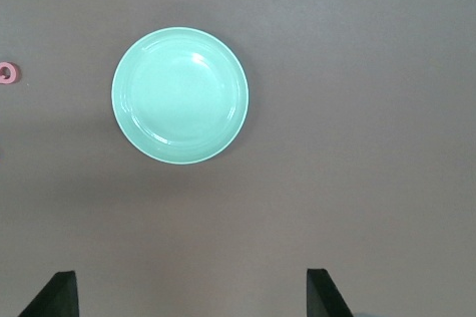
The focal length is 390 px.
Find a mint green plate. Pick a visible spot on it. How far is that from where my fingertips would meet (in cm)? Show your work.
Where the fingertips would meet: at (192, 276), depth ≈ 16.4 cm
Mint green plate: at (180, 90), depth ≈ 58.2 cm
Forward = object depth - fingertip depth = 58.2 - 16.4 = 41.8 cm
Right of the fingertips ≈ -4.4 cm
Down from the fingertips ≈ -12.6 cm
Distance = sqrt(forward^2 + right^2 + down^2) = sqrt(41.8^2 + (-4.4)^2 + (-12.6)^2) = 43.9 cm
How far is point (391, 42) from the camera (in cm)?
56.5
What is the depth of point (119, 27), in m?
0.569
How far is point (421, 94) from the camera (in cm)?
57.8
